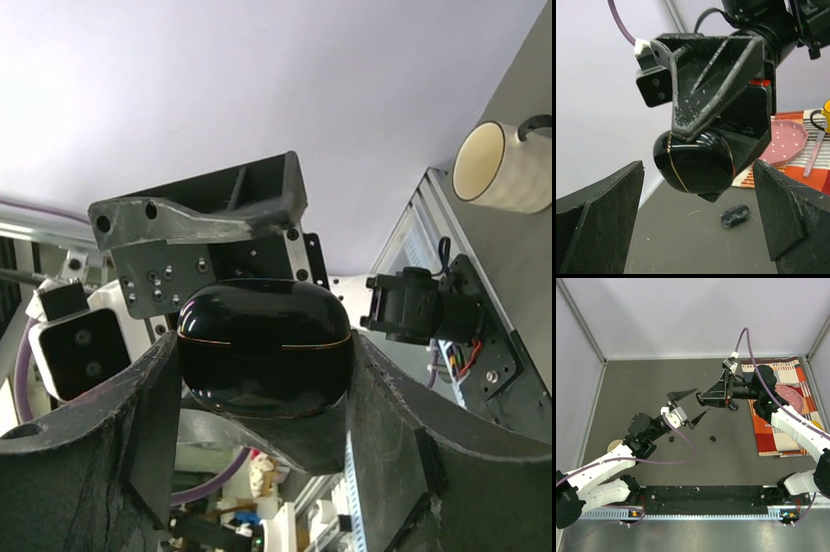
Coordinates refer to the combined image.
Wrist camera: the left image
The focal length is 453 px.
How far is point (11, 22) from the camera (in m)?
0.59
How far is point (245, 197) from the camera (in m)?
0.18
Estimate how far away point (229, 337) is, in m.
0.13
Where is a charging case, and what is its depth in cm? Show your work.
Pixel: (265, 343)
Opposite edges: (261, 417), (268, 280)
Size in the image = √((268 − 261)² + (417 − 280)²) = 137 px
Actual size ≈ 4.2 cm
Distance = focal length × actual size ÷ size in the image = 453 × 4.2 ÷ 137 = 13.9 cm
